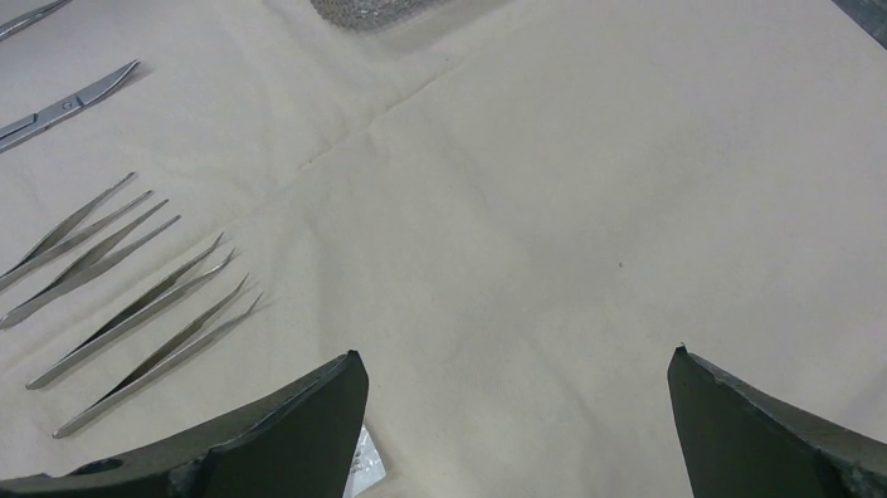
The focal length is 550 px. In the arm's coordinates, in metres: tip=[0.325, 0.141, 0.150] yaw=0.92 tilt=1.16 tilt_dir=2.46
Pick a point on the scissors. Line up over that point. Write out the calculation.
Scissors: at (23, 132)
Where the gripper would land: (501, 408)
Offset right in the picture ≈ -0.275 m
Offset up in the picture ≈ 0.154 m
Picture right, in the arm's axes = (cos(yaw), sin(yaw)) = (cos(0.92), sin(0.92)) = (0.606, 0.796)
Picture up, in the arm's axes = (-sin(yaw), cos(yaw)) = (-0.796, 0.606)
Move = offset right * picture right + offset up * picture up = -0.275 * (0.606, 0.796) + 0.154 * (-0.796, 0.606) = (-0.289, -0.126) m
Target = tip + move = (0.325, 0.141) + (-0.289, -0.126) = (0.036, 0.015) m
Distance to move = sqrt((-0.289)^2 + (-0.126)^2) = 0.315 m
Already lined up (within 0.02 m)? 0.315 >= 0.02, so no
